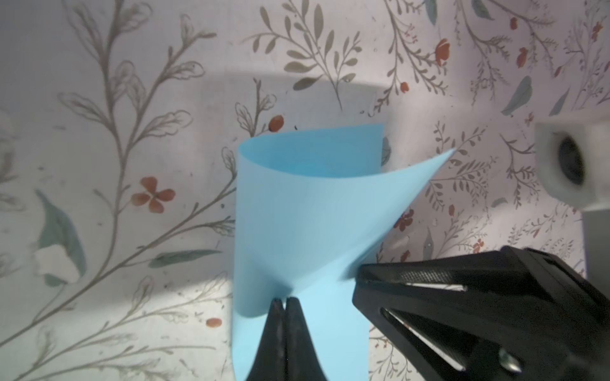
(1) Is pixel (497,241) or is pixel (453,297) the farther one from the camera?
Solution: pixel (497,241)
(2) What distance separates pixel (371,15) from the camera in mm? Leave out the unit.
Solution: 98
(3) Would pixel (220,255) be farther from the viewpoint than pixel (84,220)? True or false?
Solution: True
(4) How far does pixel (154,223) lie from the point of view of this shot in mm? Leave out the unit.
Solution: 88
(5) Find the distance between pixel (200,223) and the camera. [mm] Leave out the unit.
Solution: 95
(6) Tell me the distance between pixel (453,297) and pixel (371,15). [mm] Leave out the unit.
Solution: 127
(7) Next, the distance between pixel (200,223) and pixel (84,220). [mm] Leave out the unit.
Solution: 40
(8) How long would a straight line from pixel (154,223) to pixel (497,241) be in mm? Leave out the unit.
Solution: 278
